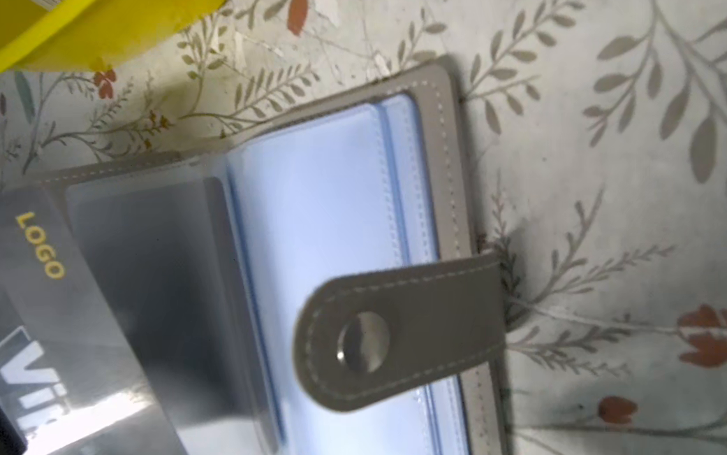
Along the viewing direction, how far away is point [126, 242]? Roughly 16.7 centimetres
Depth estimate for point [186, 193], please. Roughly 15.8 centimetres
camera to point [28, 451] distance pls Roughly 13.7 centimetres
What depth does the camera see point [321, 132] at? Roughly 12.9 centimetres
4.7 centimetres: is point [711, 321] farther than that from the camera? Yep
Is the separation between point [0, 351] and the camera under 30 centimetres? Yep
